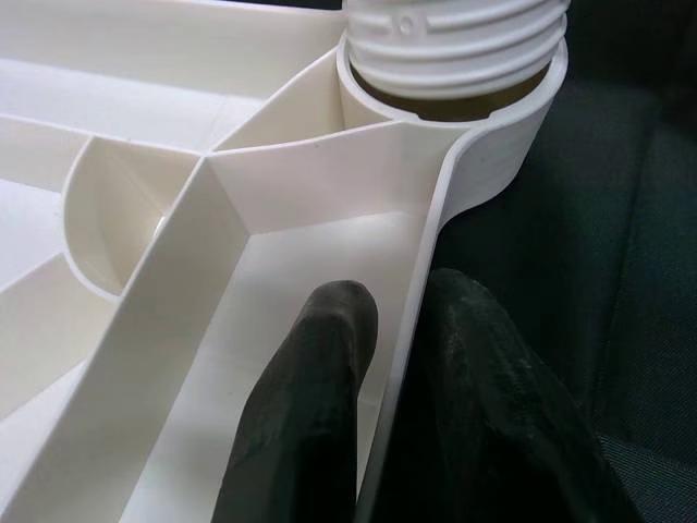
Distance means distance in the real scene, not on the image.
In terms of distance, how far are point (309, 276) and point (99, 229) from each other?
6.5 cm

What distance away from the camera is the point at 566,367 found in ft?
0.354

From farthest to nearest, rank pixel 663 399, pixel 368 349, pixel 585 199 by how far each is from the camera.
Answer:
1. pixel 585 199
2. pixel 663 399
3. pixel 368 349

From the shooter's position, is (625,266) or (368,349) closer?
(368,349)

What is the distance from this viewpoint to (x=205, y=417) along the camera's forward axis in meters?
0.122

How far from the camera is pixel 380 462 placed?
70mm

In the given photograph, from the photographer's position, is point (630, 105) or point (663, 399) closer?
point (663, 399)

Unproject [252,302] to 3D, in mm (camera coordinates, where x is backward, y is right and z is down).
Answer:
(-137, -30, 13)

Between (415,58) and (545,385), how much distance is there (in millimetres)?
70

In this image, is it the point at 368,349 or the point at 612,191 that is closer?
the point at 368,349

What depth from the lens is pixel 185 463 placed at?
0.117m

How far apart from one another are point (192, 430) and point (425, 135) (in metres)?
0.099

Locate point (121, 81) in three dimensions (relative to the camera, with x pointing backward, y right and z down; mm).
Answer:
(-198, -102, -81)

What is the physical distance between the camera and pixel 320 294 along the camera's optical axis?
86mm

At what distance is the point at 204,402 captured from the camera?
0.408ft

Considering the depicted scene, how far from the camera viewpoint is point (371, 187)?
5.08 inches

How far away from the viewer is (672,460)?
0.315 ft

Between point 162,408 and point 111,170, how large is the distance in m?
0.074

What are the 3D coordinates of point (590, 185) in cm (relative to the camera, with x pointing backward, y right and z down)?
(-13.2, 7.3, -2.2)

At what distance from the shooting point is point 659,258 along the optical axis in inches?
4.67

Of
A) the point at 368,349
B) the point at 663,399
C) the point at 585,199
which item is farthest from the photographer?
the point at 585,199

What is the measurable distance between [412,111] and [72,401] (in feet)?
0.330

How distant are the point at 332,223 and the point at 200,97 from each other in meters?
0.092
